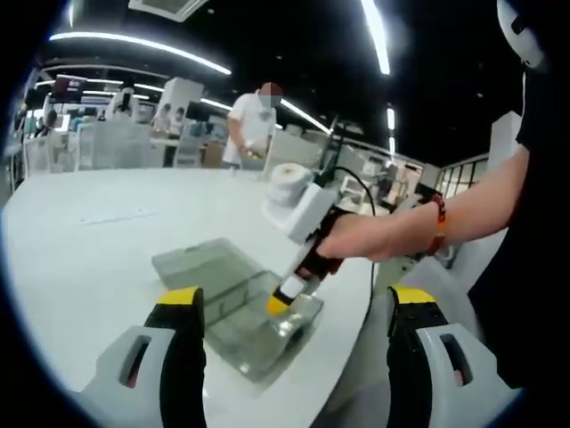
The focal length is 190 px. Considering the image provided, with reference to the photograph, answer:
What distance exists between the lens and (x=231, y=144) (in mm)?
1563

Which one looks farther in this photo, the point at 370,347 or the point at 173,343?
the point at 370,347

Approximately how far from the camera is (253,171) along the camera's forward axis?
158.9 cm

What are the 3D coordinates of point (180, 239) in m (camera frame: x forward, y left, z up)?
(0.381, 0.263, -0.075)

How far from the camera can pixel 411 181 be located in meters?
4.935

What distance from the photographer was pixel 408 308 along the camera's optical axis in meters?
0.068

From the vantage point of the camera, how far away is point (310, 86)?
3696mm

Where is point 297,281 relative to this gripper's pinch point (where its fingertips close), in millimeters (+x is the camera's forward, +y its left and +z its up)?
(70, -7, -30)

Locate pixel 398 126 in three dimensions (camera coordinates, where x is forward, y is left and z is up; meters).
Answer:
(3.975, -2.692, 2.065)

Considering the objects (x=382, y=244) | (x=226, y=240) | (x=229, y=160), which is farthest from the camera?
(x=229, y=160)

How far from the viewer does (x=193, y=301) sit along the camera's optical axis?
8.2 cm

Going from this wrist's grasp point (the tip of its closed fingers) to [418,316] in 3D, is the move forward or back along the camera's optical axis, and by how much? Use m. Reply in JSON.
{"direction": "back", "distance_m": 0.063}

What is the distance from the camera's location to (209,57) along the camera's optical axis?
108.27 inches

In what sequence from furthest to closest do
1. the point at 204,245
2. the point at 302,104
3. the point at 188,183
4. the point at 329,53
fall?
the point at 302,104 → the point at 329,53 → the point at 188,183 → the point at 204,245

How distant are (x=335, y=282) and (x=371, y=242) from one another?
0.262 m

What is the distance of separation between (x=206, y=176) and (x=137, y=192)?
0.485 metres

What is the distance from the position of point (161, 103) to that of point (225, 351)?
5144 millimetres

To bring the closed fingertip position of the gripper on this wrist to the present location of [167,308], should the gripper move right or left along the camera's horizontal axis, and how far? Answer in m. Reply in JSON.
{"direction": "left", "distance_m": 0.062}

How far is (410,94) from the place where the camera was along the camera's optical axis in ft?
8.345

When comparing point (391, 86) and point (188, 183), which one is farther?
point (391, 86)

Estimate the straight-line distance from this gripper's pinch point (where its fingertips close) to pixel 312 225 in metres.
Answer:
0.079

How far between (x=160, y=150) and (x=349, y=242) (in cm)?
306.0

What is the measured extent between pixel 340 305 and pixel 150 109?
5197 mm

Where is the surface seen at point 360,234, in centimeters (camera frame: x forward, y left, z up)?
(18.1, -6.8, -2.8)

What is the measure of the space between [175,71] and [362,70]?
4.271m

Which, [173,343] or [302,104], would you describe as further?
[302,104]

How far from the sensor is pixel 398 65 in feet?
6.421
